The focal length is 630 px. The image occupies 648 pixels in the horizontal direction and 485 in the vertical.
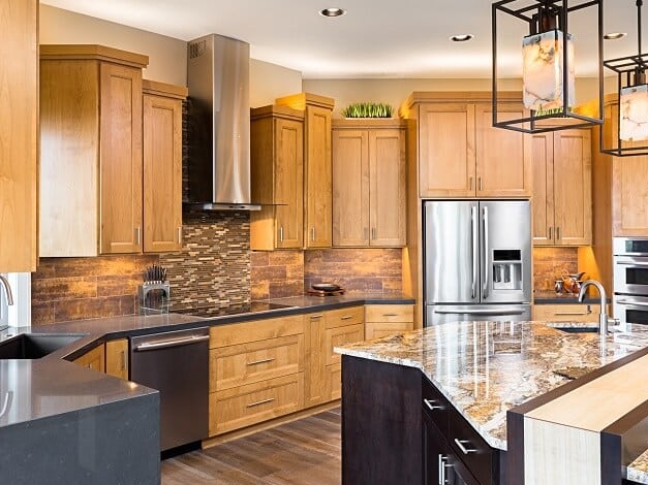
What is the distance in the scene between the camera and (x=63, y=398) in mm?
2054

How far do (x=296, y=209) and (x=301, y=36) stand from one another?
1.38 m

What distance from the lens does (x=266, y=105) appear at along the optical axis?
5376 mm

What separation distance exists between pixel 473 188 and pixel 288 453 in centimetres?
267

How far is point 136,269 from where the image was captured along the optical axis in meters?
4.41

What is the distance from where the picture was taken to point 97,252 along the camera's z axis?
377 centimetres

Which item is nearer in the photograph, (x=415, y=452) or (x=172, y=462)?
(x=415, y=452)

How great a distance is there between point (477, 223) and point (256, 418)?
2400 mm

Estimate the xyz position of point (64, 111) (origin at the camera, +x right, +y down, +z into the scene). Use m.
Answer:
(-1.55, -0.78, 3.73)

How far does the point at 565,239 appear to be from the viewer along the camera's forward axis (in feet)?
19.1

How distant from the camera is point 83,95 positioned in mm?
3732

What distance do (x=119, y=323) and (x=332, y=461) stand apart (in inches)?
62.3

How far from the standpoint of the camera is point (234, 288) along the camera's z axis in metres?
5.16

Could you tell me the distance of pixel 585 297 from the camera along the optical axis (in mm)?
5635

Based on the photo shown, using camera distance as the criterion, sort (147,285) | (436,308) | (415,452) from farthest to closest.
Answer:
(436,308)
(147,285)
(415,452)

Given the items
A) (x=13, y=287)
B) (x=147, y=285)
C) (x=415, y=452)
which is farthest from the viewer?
(x=147, y=285)

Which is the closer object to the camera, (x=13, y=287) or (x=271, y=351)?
(x=13, y=287)

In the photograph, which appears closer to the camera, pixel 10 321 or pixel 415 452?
pixel 415 452

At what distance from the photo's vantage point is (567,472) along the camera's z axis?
1376 mm

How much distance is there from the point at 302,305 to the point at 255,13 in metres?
2.15

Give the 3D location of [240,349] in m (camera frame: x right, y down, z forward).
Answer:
(-0.58, 0.74, 4.37)

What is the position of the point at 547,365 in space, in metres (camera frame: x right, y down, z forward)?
(0.90, 0.50, 2.61)

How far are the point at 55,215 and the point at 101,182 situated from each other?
13.1 inches
